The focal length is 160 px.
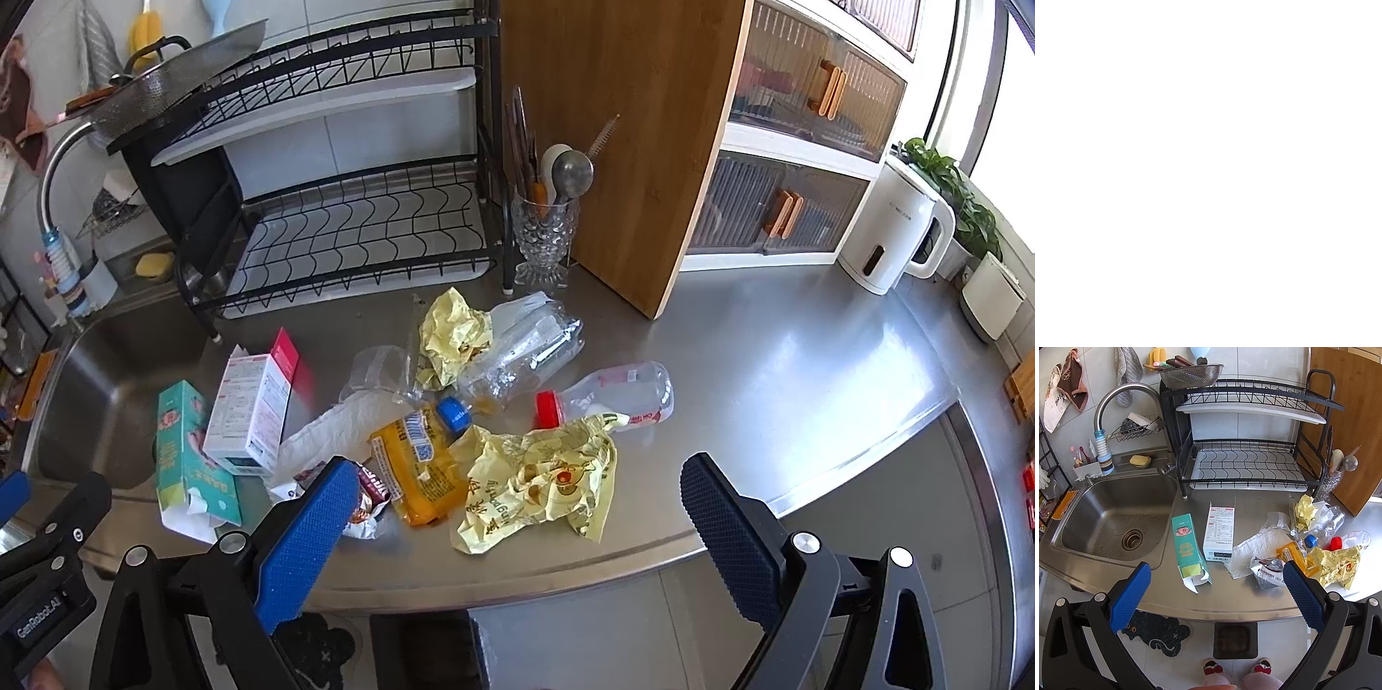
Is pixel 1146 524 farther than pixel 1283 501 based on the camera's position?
Yes

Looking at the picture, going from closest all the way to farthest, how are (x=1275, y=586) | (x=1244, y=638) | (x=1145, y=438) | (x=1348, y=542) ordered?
(x=1275, y=586) → (x=1348, y=542) → (x=1145, y=438) → (x=1244, y=638)

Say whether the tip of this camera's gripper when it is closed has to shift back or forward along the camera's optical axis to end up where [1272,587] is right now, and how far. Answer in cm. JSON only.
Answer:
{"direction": "forward", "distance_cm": 15.7}

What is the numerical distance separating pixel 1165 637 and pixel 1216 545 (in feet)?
3.276

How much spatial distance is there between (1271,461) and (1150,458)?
50.5 centimetres

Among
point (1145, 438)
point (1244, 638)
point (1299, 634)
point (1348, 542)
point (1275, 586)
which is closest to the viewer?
point (1275, 586)

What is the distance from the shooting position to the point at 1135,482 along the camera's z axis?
2.139ft

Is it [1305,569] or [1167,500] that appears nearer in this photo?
[1305,569]

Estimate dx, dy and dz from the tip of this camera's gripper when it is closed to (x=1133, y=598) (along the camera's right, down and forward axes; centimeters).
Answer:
(-5.4, 1.7, -4.6)

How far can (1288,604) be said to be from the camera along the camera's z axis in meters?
0.278

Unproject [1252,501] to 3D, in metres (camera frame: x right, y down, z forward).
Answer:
(0.123, -0.051, 0.462)

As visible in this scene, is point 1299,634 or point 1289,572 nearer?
point 1289,572

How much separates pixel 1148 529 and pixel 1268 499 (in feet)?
1.784

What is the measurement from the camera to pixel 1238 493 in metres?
0.485

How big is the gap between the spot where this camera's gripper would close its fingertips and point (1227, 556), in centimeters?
20.6

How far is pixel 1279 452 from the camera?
554 mm

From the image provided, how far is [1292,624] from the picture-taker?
838 mm

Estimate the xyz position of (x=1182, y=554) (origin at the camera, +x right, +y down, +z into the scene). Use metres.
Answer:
(-0.051, 0.064, 0.286)

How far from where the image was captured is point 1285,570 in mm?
106

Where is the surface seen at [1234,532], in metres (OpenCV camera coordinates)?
(0.059, 0.035, 0.403)

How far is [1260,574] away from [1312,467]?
0.446 m

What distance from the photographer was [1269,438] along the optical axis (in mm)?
556

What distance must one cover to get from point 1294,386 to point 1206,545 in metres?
0.581

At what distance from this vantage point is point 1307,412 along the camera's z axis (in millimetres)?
285

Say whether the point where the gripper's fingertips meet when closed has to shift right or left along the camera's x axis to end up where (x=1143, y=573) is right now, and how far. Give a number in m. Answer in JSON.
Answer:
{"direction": "left", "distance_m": 0.052}

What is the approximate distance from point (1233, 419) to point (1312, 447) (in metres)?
0.301

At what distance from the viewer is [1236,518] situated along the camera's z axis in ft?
1.407
